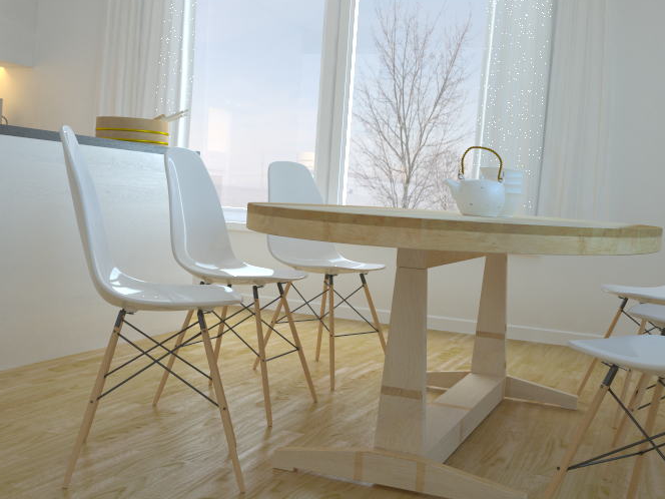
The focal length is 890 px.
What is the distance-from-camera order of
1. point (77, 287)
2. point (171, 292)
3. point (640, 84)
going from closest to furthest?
point (171, 292), point (77, 287), point (640, 84)

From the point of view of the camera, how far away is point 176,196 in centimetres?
310

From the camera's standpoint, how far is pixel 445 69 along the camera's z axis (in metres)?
5.37

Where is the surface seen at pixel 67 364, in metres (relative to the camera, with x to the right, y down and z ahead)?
(-1.09, 0.47, 3.61)

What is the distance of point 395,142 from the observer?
549cm

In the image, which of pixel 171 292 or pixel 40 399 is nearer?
pixel 171 292

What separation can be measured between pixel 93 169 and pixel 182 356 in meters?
0.92

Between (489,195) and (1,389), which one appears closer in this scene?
(489,195)

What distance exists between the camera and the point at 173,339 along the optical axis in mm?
4376

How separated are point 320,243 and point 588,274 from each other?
1814mm

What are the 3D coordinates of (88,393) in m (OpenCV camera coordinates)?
(-0.87, 0.51, 3.15)

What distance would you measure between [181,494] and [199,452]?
0.36 m

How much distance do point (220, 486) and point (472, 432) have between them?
1.05m

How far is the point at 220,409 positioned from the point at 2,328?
150 centimetres

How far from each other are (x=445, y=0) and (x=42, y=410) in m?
3.60

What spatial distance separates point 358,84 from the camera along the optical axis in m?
5.57

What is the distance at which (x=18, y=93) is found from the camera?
21.0 feet

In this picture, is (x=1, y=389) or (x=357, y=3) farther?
(x=357, y=3)

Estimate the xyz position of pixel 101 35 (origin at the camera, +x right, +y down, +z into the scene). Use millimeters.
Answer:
(-1602, -1484, 6044)

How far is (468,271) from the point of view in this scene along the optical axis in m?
5.27

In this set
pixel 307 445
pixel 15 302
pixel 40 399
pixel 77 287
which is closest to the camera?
pixel 307 445

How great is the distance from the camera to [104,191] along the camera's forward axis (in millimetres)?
3931

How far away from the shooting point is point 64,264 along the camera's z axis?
3709mm
